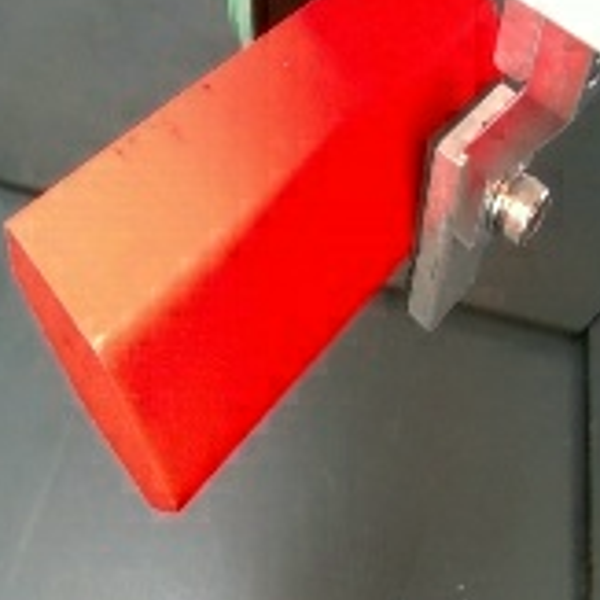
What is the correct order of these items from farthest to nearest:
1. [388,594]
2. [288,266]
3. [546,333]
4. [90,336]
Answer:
[546,333] > [388,594] > [288,266] > [90,336]

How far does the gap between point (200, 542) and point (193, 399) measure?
6.84 inches

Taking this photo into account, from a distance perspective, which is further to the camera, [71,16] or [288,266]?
[71,16]

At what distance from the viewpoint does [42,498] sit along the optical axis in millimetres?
270

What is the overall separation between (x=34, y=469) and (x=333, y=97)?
228mm

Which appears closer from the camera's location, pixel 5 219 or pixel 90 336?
pixel 90 336

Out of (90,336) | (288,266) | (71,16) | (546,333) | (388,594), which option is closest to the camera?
(90,336)

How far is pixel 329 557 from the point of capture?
0.26m

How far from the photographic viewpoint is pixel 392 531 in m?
0.26

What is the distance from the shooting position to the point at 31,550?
25.9cm

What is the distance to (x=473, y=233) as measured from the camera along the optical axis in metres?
0.12

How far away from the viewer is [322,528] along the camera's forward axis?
0.858 feet

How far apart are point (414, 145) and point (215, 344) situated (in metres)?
0.05

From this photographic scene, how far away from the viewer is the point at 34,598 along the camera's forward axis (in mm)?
250

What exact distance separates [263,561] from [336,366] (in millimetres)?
84

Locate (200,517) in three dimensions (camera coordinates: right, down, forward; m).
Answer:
(-0.046, 0.075, 0.264)

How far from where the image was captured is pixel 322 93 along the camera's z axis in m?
0.12

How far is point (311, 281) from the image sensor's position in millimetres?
115

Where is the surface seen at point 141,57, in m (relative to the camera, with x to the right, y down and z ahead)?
(-0.087, -0.100, 0.322)

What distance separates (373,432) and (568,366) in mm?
108

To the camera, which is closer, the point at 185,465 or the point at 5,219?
the point at 185,465

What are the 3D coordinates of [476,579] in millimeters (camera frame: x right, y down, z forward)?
(78, 93, 249)

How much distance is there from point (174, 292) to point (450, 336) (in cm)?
23.5
